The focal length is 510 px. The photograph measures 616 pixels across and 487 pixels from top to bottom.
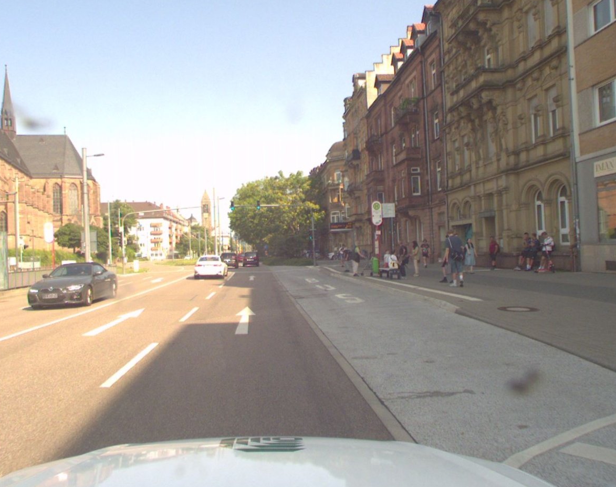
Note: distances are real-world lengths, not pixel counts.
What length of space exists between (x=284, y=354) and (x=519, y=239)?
21199 mm

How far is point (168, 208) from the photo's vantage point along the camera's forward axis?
43.2 m

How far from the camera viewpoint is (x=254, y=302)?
16.0m

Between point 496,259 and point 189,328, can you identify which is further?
point 496,259

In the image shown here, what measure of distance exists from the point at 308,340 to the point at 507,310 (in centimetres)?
462

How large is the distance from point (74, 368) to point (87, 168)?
30.0 m

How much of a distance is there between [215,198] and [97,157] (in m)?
31.7

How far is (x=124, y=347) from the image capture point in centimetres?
820

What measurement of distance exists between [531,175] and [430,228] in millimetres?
13462

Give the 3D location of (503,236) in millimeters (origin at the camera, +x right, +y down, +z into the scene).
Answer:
(9667, -367, 27129)

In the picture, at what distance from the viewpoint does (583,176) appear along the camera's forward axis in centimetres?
2137

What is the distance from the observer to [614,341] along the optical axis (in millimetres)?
7307

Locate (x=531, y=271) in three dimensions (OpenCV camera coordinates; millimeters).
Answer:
(9444, 1216, 23218)

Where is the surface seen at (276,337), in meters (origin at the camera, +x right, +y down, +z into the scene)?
(-0.63, 1.66, 9.13)

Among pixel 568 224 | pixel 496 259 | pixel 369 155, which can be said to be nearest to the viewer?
pixel 568 224

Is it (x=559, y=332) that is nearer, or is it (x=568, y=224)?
(x=559, y=332)

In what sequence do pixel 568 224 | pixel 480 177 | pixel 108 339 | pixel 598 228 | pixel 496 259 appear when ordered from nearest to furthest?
pixel 108 339, pixel 598 228, pixel 568 224, pixel 496 259, pixel 480 177

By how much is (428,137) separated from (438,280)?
792 inches

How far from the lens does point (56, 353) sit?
7.53 metres

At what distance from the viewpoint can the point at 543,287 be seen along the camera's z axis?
15671 millimetres

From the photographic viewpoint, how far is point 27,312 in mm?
14195

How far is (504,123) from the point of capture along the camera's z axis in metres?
26.6

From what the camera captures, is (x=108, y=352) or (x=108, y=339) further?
(x=108, y=339)
